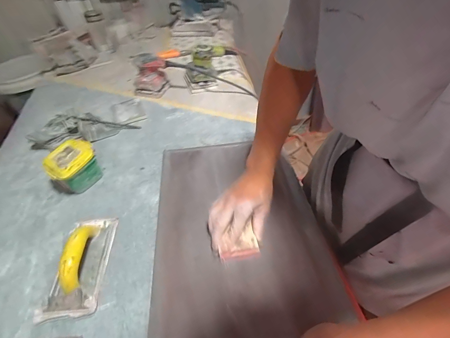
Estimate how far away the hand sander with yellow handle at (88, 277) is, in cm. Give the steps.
Edge pixels: (117, 219), (34, 323)
True span ≈ 25.7 cm
Span in the image = √((117 − 34)² + (323 − 219)²) = 133 px
Focal length ≈ 250 px
Depth = focal length × true span ÷ span in the image = 250 × 25.7 ÷ 133 = 48.3 cm
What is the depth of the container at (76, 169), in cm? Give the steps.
Edge pixels: (51, 180), (94, 150)
True span ≈ 13.0 cm
Span in the image = √((94 − 51)² + (180 − 150)²) = 52 px
Depth = focal length × true span ÷ span in the image = 250 × 13.0 ÷ 52 = 62.5 cm
